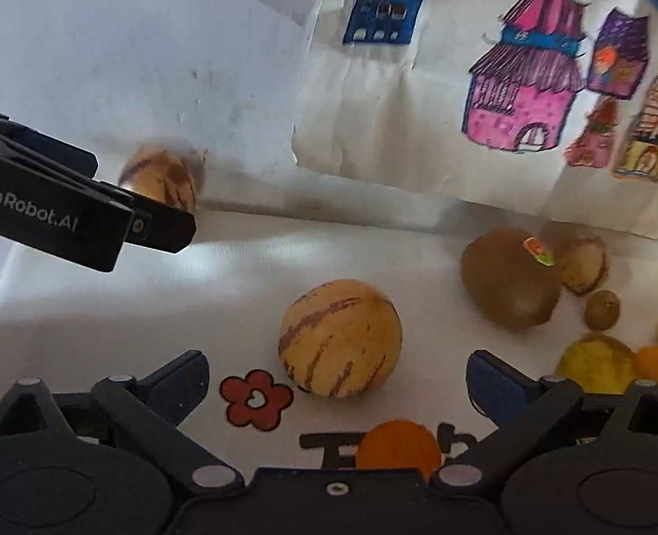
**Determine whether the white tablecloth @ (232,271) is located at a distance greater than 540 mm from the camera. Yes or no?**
no

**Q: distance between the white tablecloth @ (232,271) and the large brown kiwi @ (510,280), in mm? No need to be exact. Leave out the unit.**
153

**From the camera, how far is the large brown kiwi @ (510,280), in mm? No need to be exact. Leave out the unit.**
216

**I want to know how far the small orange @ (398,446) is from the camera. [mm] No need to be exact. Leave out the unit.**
146

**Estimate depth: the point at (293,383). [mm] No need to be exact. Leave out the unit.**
185

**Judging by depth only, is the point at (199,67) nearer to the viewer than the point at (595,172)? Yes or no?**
yes

